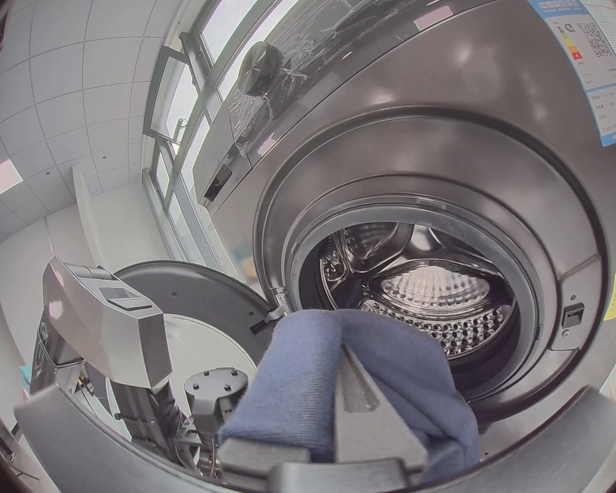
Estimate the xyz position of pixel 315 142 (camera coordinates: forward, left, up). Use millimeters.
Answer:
(162, -6, 96)

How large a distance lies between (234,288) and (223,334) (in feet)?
0.263

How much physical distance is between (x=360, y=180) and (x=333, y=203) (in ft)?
0.121

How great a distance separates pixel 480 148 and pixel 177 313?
41.1 centimetres

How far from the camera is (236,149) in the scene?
0.220 meters

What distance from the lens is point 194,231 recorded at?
7.585ft

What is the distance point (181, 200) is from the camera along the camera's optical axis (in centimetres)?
229.6

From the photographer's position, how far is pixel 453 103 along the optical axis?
84 mm

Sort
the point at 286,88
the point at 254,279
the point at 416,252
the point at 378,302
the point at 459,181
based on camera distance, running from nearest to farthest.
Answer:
the point at 459,181, the point at 286,88, the point at 254,279, the point at 416,252, the point at 378,302

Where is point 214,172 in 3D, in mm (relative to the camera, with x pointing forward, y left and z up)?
(274, 148, 115)

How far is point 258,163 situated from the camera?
0.215m

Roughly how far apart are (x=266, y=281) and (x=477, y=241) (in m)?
0.310

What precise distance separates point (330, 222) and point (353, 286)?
0.379 metres

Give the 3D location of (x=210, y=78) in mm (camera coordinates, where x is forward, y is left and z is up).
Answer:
(1108, 797, 1327)

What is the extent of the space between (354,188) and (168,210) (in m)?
3.894

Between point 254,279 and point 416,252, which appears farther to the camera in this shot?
point 416,252

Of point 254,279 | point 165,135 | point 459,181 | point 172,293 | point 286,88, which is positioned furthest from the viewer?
point 165,135

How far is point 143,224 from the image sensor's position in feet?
9.003

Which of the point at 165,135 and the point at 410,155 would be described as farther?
the point at 165,135

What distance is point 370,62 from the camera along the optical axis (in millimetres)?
98

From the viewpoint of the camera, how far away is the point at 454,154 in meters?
0.102

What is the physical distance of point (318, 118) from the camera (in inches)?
5.75

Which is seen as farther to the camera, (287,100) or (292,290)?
(292,290)
